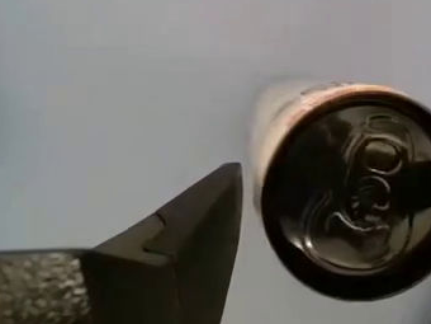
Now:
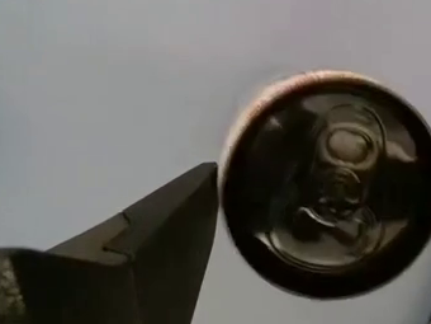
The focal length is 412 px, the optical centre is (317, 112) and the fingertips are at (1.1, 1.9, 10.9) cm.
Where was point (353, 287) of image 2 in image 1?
[377, 290]
